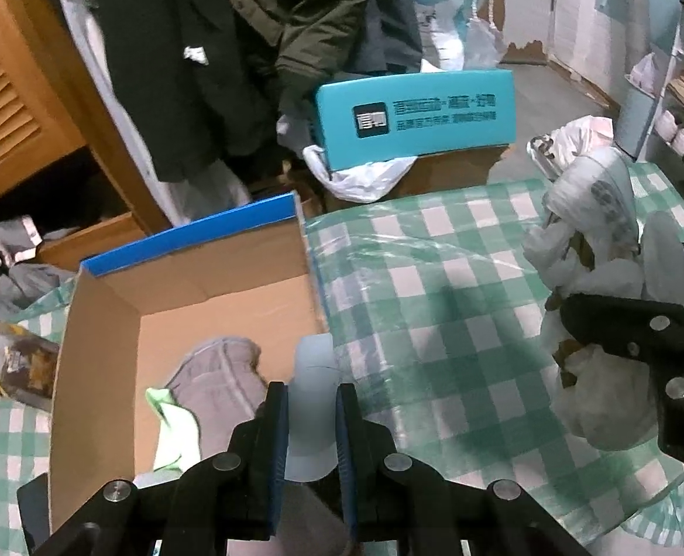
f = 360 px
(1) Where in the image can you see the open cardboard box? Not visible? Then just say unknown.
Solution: (193, 309)
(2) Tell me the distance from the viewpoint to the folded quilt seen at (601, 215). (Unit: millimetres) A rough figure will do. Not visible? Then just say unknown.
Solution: unknown
